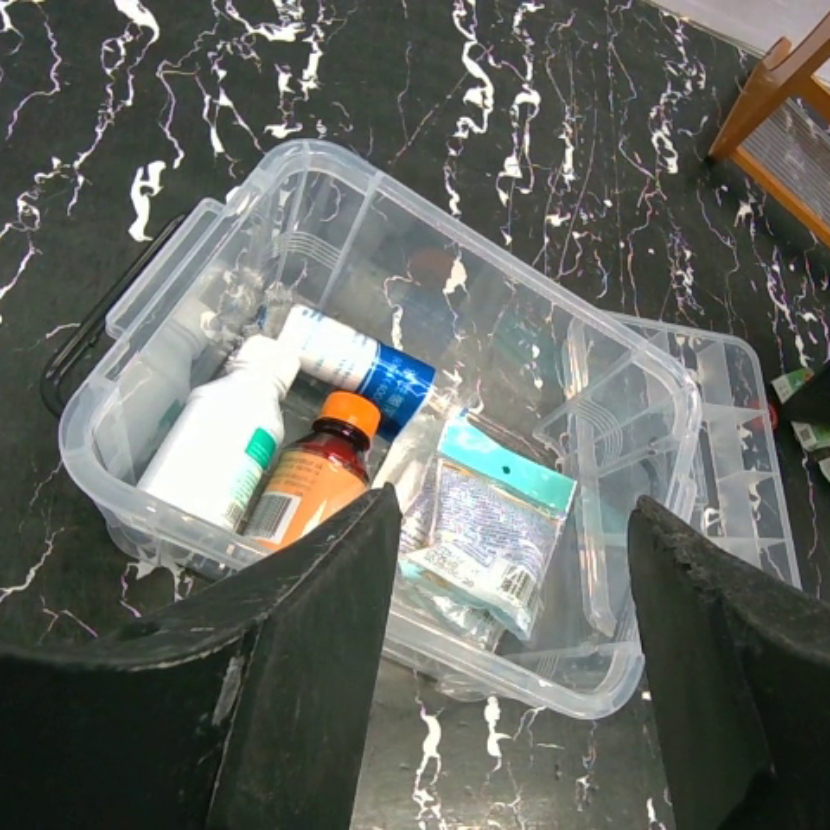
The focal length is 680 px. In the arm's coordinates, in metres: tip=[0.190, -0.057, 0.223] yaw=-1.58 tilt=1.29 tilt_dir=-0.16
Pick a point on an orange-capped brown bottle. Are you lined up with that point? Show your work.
Orange-capped brown bottle: at (320, 476)
Going straight down, the gripper lands at: (317, 607)
Gap right in the image ≈ -0.012 m
Gap up in the image ≈ 0.052 m
Image right, in the arm's axes = (cos(yaw), sin(yaw)) = (cos(-1.58), sin(-1.58)) = (-0.009, -1.000)
Image up, in the arm's axes = (-sin(yaw), cos(yaw)) = (1.000, -0.009)
Move = gap right × image right + gap up × image up = -0.012 × (-0.009, -1.000) + 0.052 × (1.000, -0.009) = (0.052, 0.012) m
New position = tip + move = (0.190, -0.057) + (0.052, 0.012) = (0.242, -0.045) m
Distance to move = √(0.052² + 0.012²) = 0.053 m
Lined up (within 0.02 m)? 0.053 ≥ 0.02, so no
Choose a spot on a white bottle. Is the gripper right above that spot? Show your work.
White bottle: at (210, 466)
Going straight down, the gripper lands at: (317, 607)
Gap right in the image ≈ -0.058 m
Gap up in the image ≈ 0.049 m
Image right, in the arm's axes = (cos(yaw), sin(yaw)) = (cos(-1.58), sin(-1.58)) = (-0.009, -1.000)
Image up, in the arm's axes = (-sin(yaw), cos(yaw)) = (1.000, -0.009)
Move = gap right × image right + gap up × image up = -0.058 × (-0.009, -1.000) + 0.049 × (1.000, -0.009) = (0.050, 0.058) m
New position = tip + move = (0.190, -0.057) + (0.050, 0.058) = (0.240, 0.001) m
Distance to move = √(0.050² + 0.058²) = 0.077 m
Lined up (within 0.02 m)? 0.077 ≥ 0.02, so no
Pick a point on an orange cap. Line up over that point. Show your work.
Orange cap: at (348, 407)
Going straight down, the gripper lands at: (317, 607)
Gap right in the image ≈ -0.002 m
Gap up in the image ≈ 0.091 m
Image right, in the arm's axes = (cos(yaw), sin(yaw)) = (cos(-1.58), sin(-1.58)) = (-0.009, -1.000)
Image up, in the arm's axes = (-sin(yaw), cos(yaw)) = (1.000, -0.009)
Move = gap right × image right + gap up × image up = -0.002 × (-0.009, -1.000) + 0.091 × (1.000, -0.009) = (0.091, 0.001) m
New position = tip + move = (0.190, -0.057) + (0.091, 0.001) = (0.281, -0.056) m
Distance to move = √(0.091² + 0.001²) = 0.091 m
Lined up before moving (within 0.02 m)? 0.091 ≥ 0.02, so no
